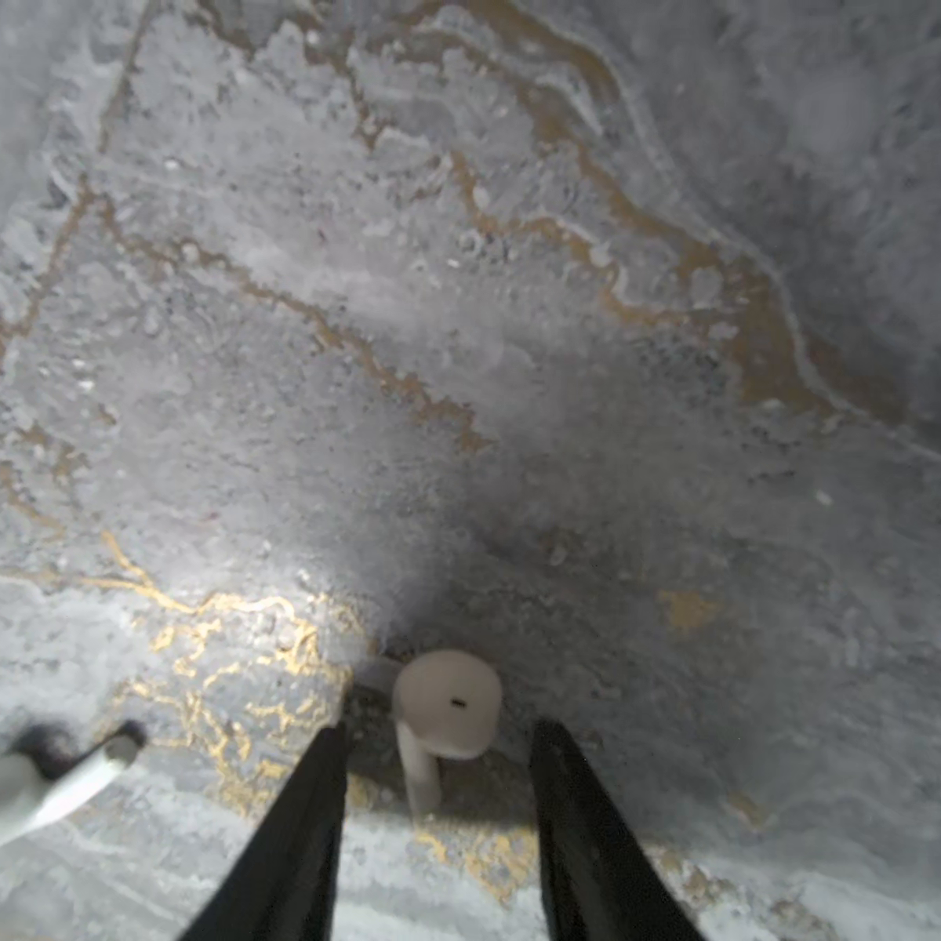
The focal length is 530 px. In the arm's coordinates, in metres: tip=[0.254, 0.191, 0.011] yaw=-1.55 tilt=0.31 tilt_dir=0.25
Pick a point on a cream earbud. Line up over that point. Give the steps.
Cream earbud: pixel (448, 715)
Going straight down, the gripper lands at: (434, 757)
Error right in the image ~ 0.003 m
Error up in the image ~ 0.009 m
Image right, in the arm's axes = (cos(yaw), sin(yaw)) = (cos(-1.55), sin(-1.55)) = (0.021, -1.000)
Image up, in the arm's axes = (-sin(yaw), cos(yaw)) = (1.000, 0.021)
Move = error right * image right + error up * image up = 0.003 * (0.021, -1.000) + 0.009 * (1.000, 0.021) = (0.009, -0.003) m
Target = tip + move = (0.254, 0.191) + (0.009, -0.003) = (0.263, 0.188) m
Length of the move = sqrt(0.009**2 + (-0.003)**2) = 0.009 m
Already lined up (within 0.02 m)? 0.009 < 0.02, so yes
